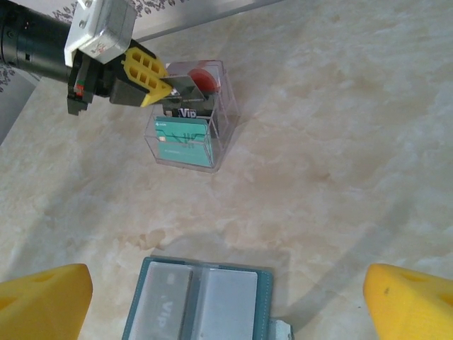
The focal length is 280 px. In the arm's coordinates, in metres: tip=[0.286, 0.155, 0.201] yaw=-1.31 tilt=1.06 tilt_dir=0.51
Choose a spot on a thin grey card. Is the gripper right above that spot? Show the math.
Thin grey card: at (185, 85)
Going straight down, the gripper lands at: (315, 318)
Offset right in the picture ≈ -0.089 m
Offset up in the picture ≈ 0.231 m
Picture right, in the arm's axes = (cos(yaw), sin(yaw)) = (cos(-1.31), sin(-1.31)) = (0.258, -0.966)
Picture up, in the arm's axes = (-sin(yaw), cos(yaw)) = (0.966, 0.258)
Move = offset right · picture right + offset up · picture up = -0.089 · (0.258, -0.966) + 0.231 · (0.966, 0.258) = (0.200, 0.146) m
Goal = tip + move = (0.286, 0.155) + (0.200, 0.146) = (0.486, 0.301) m
Length of the move = √(0.200² + 0.146²) = 0.248 m
Lined up (within 0.02 m)? 0.248 ≥ 0.02, so no
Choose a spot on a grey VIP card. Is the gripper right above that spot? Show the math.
Grey VIP card: at (164, 297)
Going straight down, the gripper lands at: (315, 318)
Offset right in the picture ≈ -0.149 m
Offset up in the picture ≈ 0.023 m
Picture right, in the arm's axes = (cos(yaw), sin(yaw)) = (cos(-1.31), sin(-1.31)) = (0.258, -0.966)
Picture up, in the arm's axes = (-sin(yaw), cos(yaw)) = (0.966, 0.258)
Move = offset right · picture right + offset up · picture up = -0.149 · (0.258, -0.966) + 0.023 · (0.966, 0.258) = (-0.016, 0.150) m
Goal = tip + move = (0.286, 0.155) + (-0.016, 0.150) = (0.270, 0.305) m
Length of the move = √((-0.016)² + 0.150²) = 0.151 m
Lined up (within 0.02 m)? 0.151 ≥ 0.02, so no
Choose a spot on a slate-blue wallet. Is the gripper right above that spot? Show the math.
Slate-blue wallet: at (205, 301)
Going straight down, the gripper lands at: (315, 318)
Offset right in the picture ≈ -0.103 m
Offset up in the picture ≈ 0.018 m
Picture right, in the arm's axes = (cos(yaw), sin(yaw)) = (cos(-1.31), sin(-1.31)) = (0.258, -0.966)
Picture up, in the arm's axes = (-sin(yaw), cos(yaw)) = (0.966, 0.258)
Move = offset right · picture right + offset up · picture up = -0.103 · (0.258, -0.966) + 0.018 · (0.966, 0.258) = (-0.009, 0.104) m
Goal = tip + move = (0.286, 0.155) + (-0.009, 0.104) = (0.277, 0.259) m
Length of the move = √((-0.009)² + 0.104²) = 0.104 m
Lined up (within 0.02 m)? 0.104 ≥ 0.02, so no
